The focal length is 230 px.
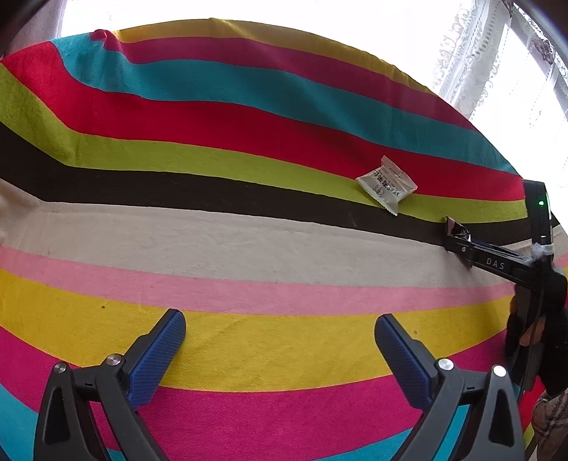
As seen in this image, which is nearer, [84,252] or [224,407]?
[224,407]

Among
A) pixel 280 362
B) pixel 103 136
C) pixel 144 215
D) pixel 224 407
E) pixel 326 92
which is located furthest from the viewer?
pixel 326 92

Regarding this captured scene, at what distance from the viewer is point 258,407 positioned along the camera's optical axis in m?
0.086

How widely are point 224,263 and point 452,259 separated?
26.3 cm

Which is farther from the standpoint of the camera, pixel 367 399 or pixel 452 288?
pixel 452 288

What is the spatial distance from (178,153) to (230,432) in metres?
0.234

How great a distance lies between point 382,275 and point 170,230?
0.554 ft

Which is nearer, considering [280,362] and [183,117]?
[280,362]

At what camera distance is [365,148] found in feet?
0.939

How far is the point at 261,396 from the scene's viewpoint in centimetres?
9.1

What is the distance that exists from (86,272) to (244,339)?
11.5cm

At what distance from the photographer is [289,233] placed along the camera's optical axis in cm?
17.9

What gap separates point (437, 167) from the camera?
288mm

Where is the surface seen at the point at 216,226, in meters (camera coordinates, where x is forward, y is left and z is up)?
(0.165, 0.050, 0.004)

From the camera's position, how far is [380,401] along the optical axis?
98mm

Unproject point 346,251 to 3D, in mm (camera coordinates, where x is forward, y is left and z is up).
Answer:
(180, -51, -17)

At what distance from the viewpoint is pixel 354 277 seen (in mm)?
163

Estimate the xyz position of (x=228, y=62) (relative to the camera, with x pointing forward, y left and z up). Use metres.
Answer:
(0.221, 0.068, 0.213)

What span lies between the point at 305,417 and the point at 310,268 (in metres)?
0.100

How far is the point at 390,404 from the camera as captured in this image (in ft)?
0.318

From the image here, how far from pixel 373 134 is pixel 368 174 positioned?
73 millimetres

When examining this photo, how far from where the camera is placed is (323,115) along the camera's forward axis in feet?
0.872

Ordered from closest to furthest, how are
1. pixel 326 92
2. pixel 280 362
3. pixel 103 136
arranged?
pixel 280 362 → pixel 103 136 → pixel 326 92
